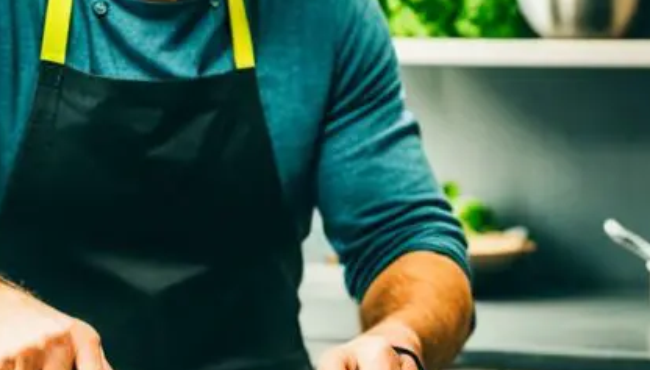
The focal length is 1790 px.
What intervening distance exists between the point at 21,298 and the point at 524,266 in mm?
2278

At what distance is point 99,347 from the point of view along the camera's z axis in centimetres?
180

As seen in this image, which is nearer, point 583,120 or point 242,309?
point 242,309

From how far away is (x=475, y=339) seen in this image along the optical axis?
3.37 meters

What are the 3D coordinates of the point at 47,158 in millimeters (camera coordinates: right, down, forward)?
(-372, -36, 2397)

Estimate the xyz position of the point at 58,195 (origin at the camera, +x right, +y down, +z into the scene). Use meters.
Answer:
(-0.36, 0.01, 2.42)

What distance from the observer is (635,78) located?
13.3ft

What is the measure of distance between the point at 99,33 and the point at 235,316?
0.43 meters

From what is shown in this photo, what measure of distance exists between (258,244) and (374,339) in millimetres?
548

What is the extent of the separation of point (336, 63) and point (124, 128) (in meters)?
0.32

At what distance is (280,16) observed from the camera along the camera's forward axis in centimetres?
251

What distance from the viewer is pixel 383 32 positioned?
258 centimetres

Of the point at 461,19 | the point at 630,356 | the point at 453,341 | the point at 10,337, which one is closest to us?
the point at 10,337

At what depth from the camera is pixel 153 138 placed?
245 centimetres

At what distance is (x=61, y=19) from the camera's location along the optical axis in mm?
2404

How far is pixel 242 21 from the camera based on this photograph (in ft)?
8.16

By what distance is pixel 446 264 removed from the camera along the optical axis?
2336 millimetres

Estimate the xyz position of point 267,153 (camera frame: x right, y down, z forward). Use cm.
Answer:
(-8, -4, 248)

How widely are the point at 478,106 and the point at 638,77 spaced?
367 millimetres

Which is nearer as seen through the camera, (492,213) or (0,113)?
(0,113)

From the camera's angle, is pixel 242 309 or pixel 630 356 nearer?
pixel 242 309

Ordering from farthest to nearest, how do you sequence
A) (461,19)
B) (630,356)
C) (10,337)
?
(461,19)
(630,356)
(10,337)

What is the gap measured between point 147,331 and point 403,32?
1.56 meters
